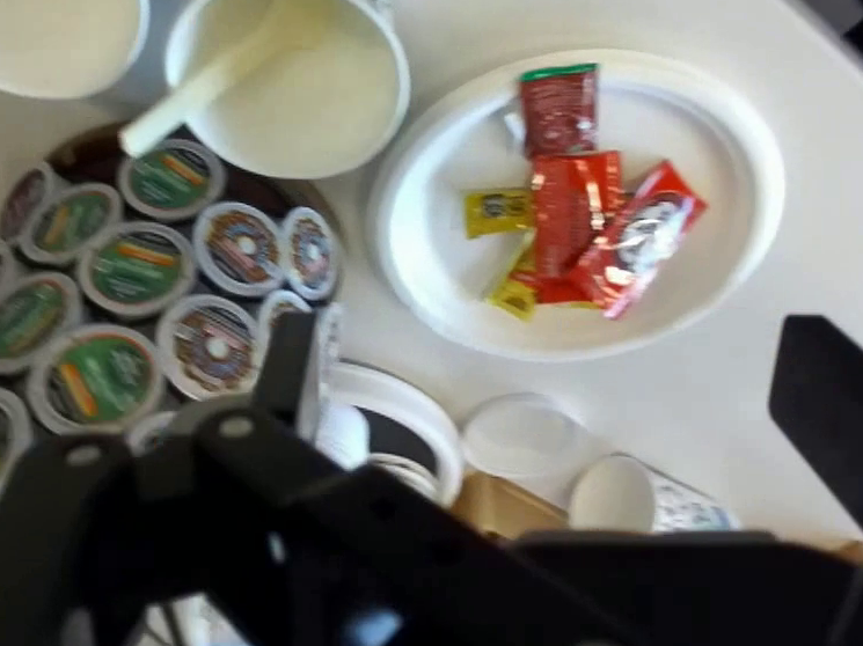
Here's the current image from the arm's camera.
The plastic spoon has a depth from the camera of 36 cm.
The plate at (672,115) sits 44 cm from the camera.
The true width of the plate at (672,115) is 22 cm.
